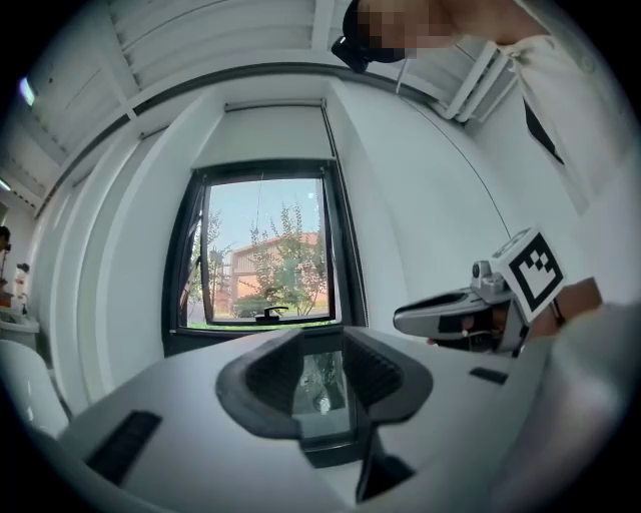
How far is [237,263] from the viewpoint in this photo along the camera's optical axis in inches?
27.45

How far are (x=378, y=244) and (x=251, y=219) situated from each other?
2.037 ft

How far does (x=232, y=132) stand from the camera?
67.0 cm

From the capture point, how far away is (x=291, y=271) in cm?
73.6

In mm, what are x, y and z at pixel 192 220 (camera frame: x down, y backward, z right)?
(-163, -593, -621)

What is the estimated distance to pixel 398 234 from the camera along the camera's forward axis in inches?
15.07

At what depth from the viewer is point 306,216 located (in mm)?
775

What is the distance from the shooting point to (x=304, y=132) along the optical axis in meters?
0.722

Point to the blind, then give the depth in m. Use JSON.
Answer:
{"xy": [272, 135], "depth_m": 0.685}

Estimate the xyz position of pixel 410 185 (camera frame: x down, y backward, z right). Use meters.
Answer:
(-0.184, -0.349, 0.239)

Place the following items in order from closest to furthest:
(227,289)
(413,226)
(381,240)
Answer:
(413,226) < (381,240) < (227,289)

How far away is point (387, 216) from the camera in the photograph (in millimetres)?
417

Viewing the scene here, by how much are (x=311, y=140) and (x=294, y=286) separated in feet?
2.556

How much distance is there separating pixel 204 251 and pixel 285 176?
57.6cm

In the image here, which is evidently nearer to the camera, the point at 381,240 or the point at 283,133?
the point at 381,240

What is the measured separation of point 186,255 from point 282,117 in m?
0.987

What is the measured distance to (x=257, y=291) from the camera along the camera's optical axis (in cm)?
70.0

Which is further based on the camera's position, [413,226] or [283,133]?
[283,133]
